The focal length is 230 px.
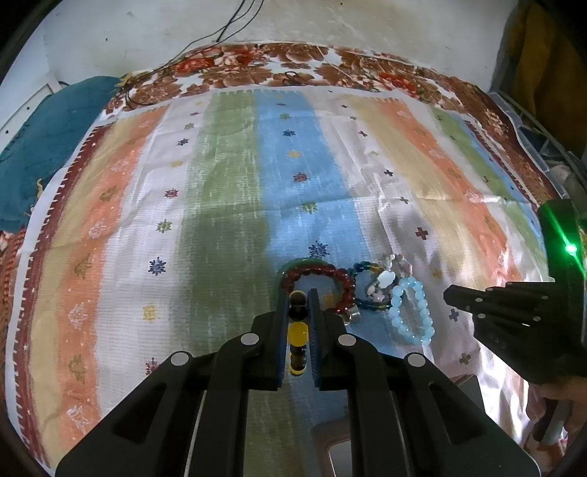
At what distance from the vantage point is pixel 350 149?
1.166 feet

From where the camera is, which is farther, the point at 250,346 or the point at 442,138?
the point at 442,138

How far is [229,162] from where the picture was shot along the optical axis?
0.319 m

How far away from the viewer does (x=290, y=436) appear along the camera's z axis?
0.481ft

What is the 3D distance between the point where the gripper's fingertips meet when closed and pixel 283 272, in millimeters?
109

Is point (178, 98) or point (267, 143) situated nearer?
point (267, 143)

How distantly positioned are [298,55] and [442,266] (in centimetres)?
75.5

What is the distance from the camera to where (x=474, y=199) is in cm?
33.3

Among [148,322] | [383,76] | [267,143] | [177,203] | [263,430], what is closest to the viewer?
[263,430]

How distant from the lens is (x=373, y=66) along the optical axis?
0.580m

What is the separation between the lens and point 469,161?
419 mm

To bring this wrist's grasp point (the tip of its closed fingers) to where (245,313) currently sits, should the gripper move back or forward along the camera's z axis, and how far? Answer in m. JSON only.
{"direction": "forward", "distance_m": 0.080}

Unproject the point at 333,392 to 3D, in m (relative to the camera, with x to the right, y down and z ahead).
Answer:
(0.033, 0.140, 0.176)

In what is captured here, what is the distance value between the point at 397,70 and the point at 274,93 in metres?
0.527

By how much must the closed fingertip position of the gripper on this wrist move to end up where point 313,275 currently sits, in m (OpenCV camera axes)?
(0.018, 0.001, 0.110)

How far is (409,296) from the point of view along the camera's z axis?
22.8 centimetres

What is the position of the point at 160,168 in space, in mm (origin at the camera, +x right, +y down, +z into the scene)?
(-222, -119, 303)

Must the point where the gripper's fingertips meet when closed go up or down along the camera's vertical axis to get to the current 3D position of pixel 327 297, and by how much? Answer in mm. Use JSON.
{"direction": "down", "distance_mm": 22}

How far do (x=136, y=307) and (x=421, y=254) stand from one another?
34.4cm

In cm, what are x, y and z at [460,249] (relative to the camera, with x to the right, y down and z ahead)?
(23.9, 1.0, 26.7)

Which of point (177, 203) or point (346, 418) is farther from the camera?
point (177, 203)

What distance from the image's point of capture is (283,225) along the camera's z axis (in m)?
0.268

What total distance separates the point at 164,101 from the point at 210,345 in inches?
24.15

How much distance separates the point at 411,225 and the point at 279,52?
2.366 ft

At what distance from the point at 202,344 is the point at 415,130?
58.5cm

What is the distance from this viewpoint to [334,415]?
0.162 metres

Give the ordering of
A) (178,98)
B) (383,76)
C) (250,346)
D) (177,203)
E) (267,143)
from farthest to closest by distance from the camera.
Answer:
(383,76)
(178,98)
(267,143)
(177,203)
(250,346)
